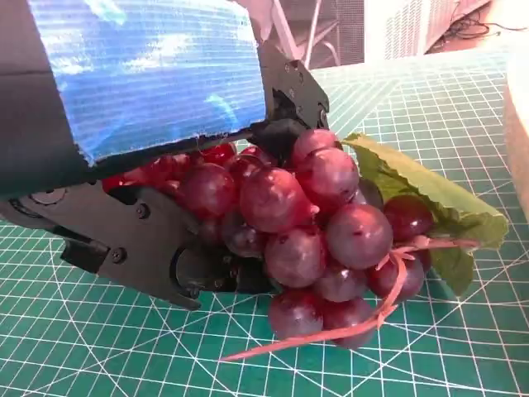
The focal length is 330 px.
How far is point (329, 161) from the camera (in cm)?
9.5
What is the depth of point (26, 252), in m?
0.192
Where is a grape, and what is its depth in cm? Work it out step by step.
Pixel: (306, 241)
Edges: (266, 265), (327, 250)
Apparent size = sqrt((327 - 266)**2 + (265 - 250)**2) = 63 px
Physical size ~ 1.8 cm
Depth = focal length * physical size / apparent size = 330 * 1.8 / 63 = 9.4 cm
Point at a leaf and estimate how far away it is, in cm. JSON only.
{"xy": [430, 199], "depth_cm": 10.0}
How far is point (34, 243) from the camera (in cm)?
19.6
